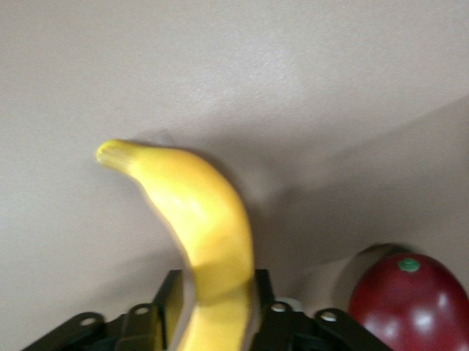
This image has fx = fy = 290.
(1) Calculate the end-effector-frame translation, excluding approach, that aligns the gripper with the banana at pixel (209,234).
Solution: For a straight-on approach to the banana at pixel (209,234), shift the end effector 0.4 centimetres to the left and 3.5 centimetres up.
